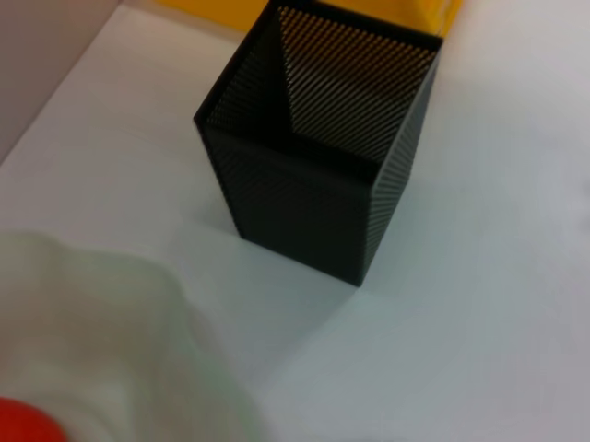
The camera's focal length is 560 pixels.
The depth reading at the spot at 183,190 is 32.1 cm.
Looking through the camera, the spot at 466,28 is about 35.6 cm away.
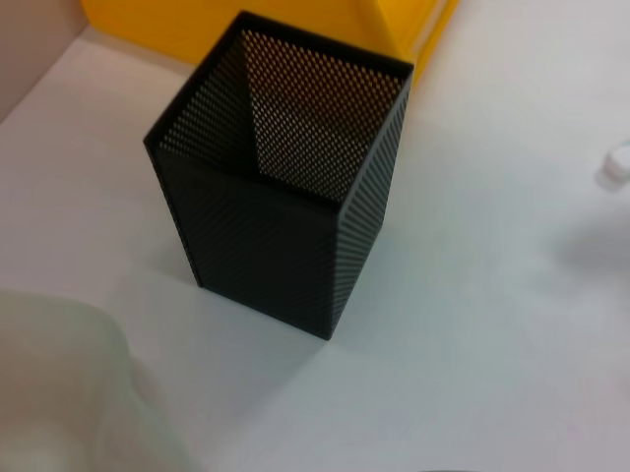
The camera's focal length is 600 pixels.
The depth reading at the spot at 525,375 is 27.2 cm.
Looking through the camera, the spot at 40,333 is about 23.5 cm away.
